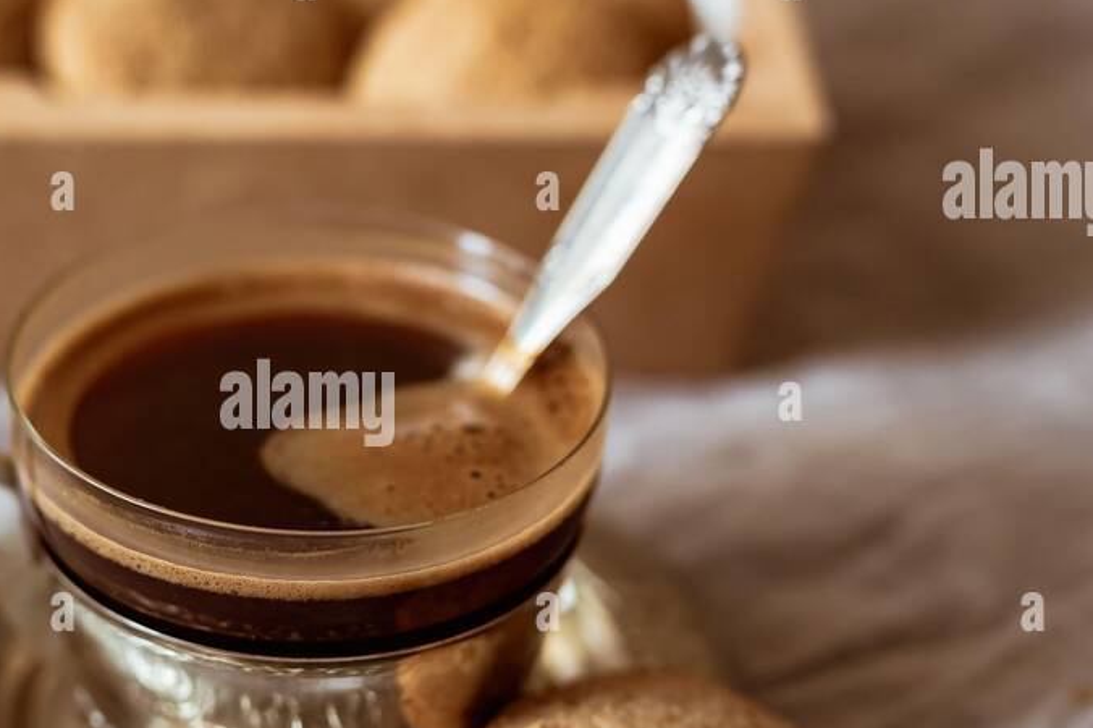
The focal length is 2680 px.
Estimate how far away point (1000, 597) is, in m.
0.420
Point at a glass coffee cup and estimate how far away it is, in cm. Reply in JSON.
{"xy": [262, 609], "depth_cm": 33.6}
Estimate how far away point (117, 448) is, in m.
0.359
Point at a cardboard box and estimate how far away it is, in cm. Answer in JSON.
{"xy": [181, 159], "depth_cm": 43.9}
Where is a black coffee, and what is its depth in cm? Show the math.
Position in the image: (309, 448)
Endpoints: (36, 427), (561, 457)
Span in the image = √((561 - 36)² + (457 - 427)²) = 526 px
True span ≈ 7.1 cm
Depth = focal length · true span / span in the image = 2680 · 7.1 / 526 = 36.2 cm
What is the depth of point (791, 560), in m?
0.429
